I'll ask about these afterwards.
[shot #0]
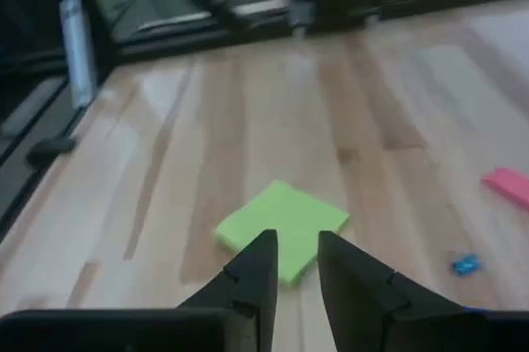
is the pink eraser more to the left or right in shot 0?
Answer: right
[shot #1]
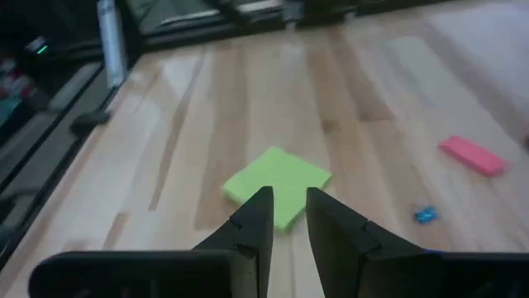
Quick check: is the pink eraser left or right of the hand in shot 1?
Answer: right
